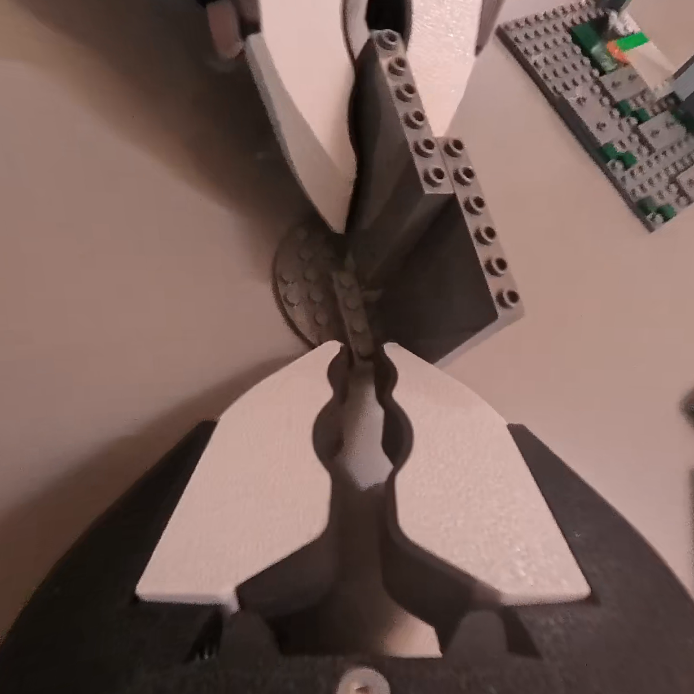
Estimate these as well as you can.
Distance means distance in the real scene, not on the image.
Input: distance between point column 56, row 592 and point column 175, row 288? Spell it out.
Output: ninety-nine millimetres
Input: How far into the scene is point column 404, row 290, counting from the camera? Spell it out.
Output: one hundred thirty-seven millimetres
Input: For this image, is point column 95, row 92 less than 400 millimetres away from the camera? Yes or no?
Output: yes
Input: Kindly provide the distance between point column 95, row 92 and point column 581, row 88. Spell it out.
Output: two hundred nineteen millimetres
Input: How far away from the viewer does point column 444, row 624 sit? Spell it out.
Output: sixty-eight millimetres
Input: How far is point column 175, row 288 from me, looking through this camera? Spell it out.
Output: one hundred forty-seven millimetres
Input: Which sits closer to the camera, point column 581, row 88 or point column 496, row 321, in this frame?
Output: point column 496, row 321
